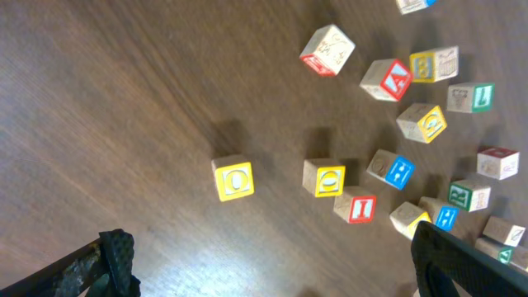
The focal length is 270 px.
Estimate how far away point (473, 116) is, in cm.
34.3
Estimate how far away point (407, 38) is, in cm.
28.7
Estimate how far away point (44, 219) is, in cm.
22.2
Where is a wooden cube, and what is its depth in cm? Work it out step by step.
Position in the image: (422, 124)
Opposite edges: (405, 137), (439, 107)
Span in pixels = √((439 − 405)² + (137 − 107)²) = 45 px
Physical span ≈ 4.7 cm
Depth = focal length × physical span / span in pixels = 270 × 4.7 / 45 = 28.2 cm
